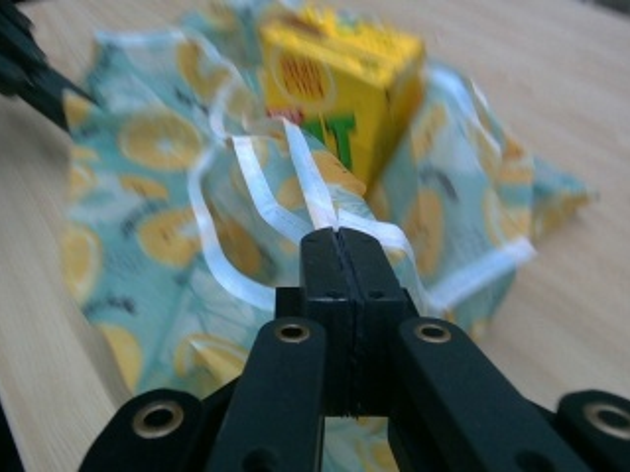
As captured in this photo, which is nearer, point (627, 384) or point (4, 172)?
point (627, 384)

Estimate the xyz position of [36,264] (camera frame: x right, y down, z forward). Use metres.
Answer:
(-0.155, 0.016, 0.232)

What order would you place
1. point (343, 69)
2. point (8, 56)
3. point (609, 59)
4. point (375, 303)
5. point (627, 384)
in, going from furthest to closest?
point (609, 59)
point (8, 56)
point (627, 384)
point (343, 69)
point (375, 303)

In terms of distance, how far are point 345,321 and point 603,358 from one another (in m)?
0.194

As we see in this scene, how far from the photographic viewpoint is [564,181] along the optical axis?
0.859ft

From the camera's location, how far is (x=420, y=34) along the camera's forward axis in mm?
400

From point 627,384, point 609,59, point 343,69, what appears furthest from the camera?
point 609,59

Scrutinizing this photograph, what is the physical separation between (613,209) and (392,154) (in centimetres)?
16.6

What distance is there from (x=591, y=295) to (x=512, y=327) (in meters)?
0.052

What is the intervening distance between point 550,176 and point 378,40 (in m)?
0.149

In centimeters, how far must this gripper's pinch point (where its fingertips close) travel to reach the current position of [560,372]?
15.8

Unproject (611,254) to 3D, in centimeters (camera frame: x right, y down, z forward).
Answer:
(17.0, 1.1, 25.2)

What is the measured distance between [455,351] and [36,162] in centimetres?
30.6

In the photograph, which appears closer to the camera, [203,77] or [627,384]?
[627,384]

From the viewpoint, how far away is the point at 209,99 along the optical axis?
0.282 metres

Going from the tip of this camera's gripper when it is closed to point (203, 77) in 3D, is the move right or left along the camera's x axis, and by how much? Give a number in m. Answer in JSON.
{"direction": "left", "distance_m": 0.078}

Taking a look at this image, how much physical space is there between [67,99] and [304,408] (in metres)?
0.257

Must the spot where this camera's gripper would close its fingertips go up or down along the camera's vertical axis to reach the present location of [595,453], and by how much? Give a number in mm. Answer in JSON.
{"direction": "down", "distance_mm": 19}

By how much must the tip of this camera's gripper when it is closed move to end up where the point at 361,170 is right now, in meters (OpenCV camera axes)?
(0.017, -0.038, 0.092)

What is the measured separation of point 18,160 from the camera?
27.9 cm

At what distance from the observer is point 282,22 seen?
0.192m

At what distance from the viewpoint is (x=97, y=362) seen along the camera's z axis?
20.0 centimetres

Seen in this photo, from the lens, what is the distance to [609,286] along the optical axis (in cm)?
23.8

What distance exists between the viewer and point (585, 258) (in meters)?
0.249

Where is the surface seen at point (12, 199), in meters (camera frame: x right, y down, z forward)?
(-0.189, -0.023, 0.259)

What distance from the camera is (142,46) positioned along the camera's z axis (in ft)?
0.878

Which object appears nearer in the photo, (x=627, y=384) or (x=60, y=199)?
(x=627, y=384)
